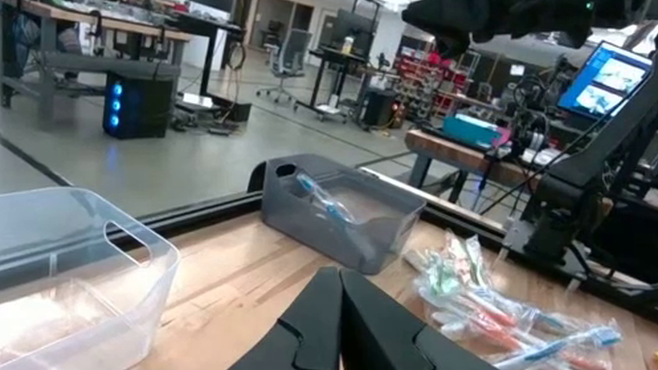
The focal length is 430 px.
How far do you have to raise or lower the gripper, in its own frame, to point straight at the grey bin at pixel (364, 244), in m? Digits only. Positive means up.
-0.146
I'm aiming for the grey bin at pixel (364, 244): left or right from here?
right
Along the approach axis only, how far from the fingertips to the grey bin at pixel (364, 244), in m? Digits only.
0.375
